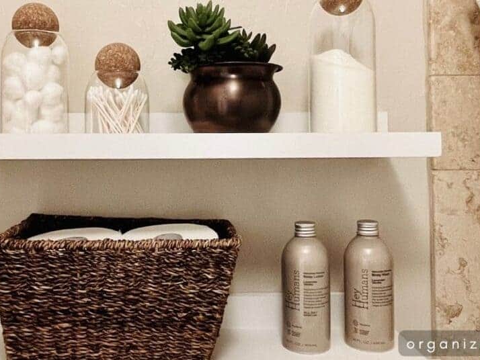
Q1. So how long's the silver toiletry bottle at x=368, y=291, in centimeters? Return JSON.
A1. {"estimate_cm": 19.6}

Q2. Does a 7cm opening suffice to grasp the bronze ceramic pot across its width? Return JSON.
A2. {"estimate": false}

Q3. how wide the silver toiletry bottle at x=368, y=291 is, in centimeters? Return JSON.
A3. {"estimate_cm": 7.2}

